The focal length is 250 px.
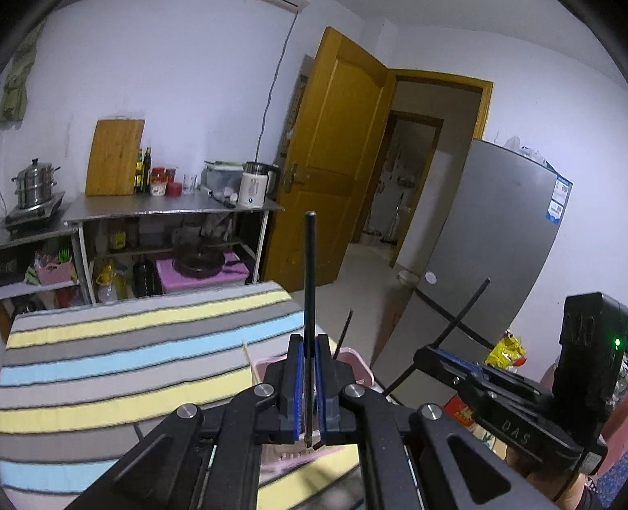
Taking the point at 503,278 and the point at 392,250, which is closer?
the point at 503,278

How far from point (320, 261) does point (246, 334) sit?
5.118 ft

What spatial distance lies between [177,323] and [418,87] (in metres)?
3.441

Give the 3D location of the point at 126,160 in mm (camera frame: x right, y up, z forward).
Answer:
(-1026, 550, 1010)

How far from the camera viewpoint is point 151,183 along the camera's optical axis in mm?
1161

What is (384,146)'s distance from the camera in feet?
10.290

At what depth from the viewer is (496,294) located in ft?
2.675

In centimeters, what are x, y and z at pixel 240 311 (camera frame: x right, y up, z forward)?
(-17.0, -13.0, 55.1)

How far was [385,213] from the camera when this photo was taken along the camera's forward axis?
3.820 meters

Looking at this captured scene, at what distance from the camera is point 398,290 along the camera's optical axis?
2.526m

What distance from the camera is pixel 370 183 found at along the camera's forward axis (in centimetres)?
330.8

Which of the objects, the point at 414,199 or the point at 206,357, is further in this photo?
the point at 414,199

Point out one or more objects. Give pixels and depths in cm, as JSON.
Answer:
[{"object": "striped tablecloth", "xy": [111, 358], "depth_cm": 30.9}, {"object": "yellow door", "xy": [334, 156], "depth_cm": 160.0}, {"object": "steel shelf", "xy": [172, 204], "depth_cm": 106.9}, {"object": "black chopstick", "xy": [310, 277], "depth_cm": 9.7}]

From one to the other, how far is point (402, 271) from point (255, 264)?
6.304 feet

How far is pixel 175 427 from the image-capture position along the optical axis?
0.052 meters

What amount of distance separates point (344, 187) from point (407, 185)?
97.02 inches

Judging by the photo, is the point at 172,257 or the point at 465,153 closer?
the point at 172,257

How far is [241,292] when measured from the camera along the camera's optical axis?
2.036 feet
